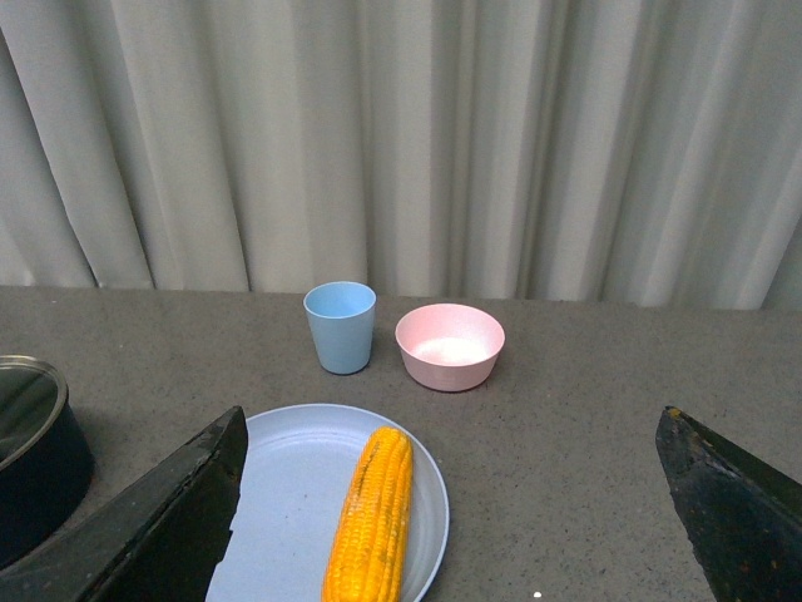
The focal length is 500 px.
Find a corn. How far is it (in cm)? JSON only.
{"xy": [366, 561], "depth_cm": 31.5}
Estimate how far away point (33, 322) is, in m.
0.657
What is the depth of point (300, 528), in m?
0.388
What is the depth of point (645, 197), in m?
0.658
